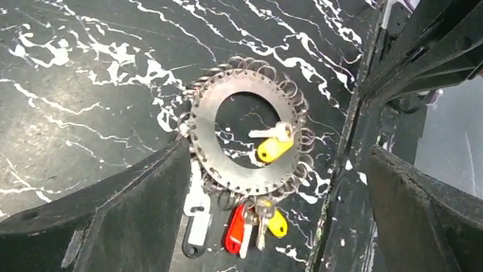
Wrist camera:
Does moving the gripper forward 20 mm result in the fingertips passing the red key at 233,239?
no
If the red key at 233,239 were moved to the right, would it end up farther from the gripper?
no
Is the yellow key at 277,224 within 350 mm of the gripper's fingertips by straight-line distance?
yes
